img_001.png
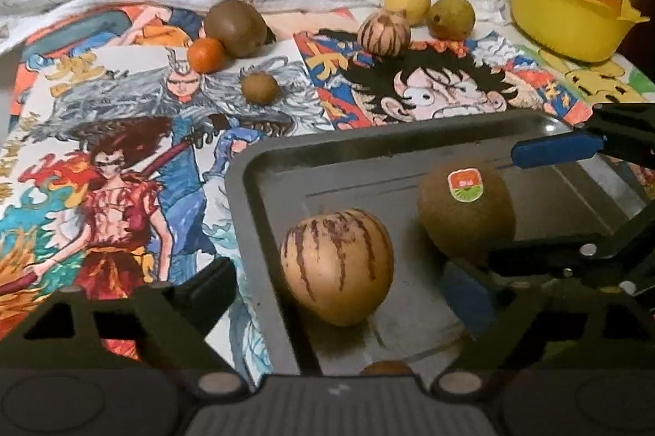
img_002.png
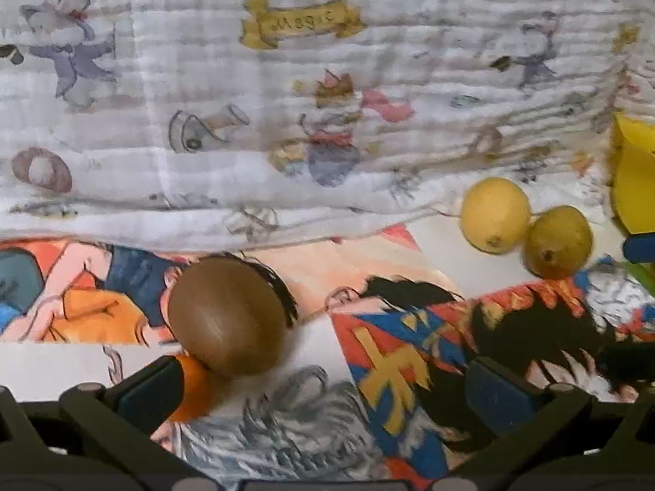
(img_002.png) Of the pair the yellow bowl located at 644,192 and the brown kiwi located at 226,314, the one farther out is the yellow bowl.
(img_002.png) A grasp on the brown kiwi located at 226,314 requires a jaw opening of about 6.5 cm.
